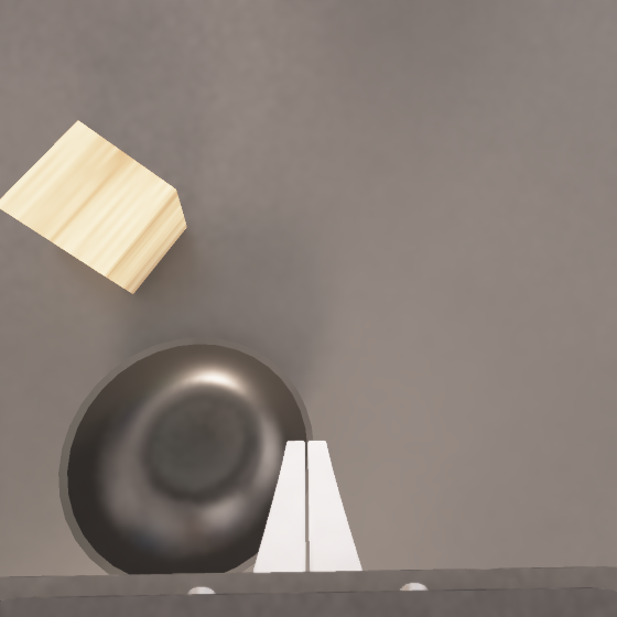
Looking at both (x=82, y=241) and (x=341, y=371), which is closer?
(x=82, y=241)

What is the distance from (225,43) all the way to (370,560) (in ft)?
1.015

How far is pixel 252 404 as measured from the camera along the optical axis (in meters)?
0.180

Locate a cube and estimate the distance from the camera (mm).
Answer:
(98,206), 137 mm

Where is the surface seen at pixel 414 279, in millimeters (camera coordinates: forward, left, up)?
(218, -67, 18)

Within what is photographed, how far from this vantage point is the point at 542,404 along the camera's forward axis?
23.0 cm

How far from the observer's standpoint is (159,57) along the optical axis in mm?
196

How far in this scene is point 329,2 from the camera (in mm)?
228

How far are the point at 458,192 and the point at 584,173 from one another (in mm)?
116

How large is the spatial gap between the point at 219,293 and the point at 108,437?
0.279ft

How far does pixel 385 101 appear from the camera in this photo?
9.01 inches

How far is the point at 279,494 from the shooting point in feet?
0.272

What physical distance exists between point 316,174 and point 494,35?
18.8 cm

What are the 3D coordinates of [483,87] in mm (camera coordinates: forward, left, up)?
(251, -127, 160)

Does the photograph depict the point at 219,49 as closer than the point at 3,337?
No

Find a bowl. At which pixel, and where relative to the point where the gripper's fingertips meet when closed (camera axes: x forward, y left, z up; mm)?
[180,458], offset (66, 63, -32)

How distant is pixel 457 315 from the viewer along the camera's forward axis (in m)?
0.223

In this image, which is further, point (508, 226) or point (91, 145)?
point (508, 226)

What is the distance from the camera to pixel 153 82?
194 millimetres
